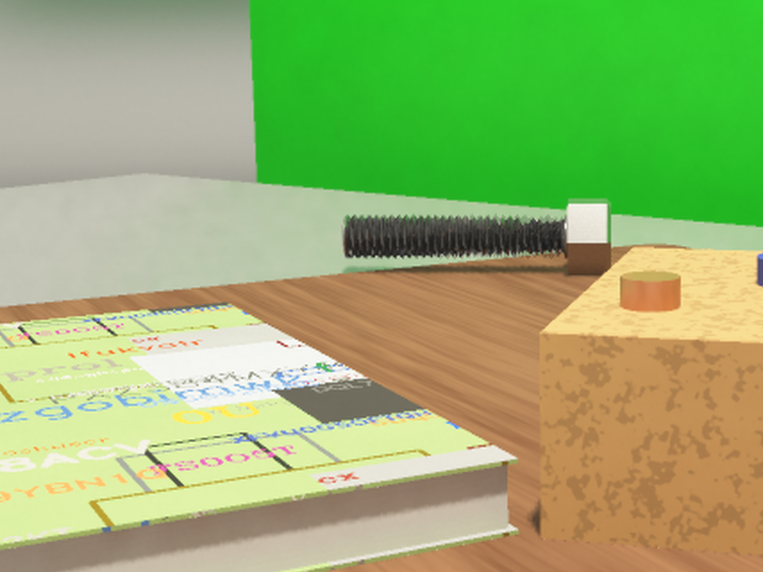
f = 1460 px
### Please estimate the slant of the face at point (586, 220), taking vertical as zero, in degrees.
~30°

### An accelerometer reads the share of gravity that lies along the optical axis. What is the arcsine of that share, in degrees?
~10°

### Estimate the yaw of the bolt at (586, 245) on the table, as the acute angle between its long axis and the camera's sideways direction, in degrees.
~8°

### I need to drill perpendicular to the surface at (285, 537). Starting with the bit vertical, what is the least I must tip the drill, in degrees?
~90°

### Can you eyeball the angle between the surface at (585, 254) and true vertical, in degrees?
~30°

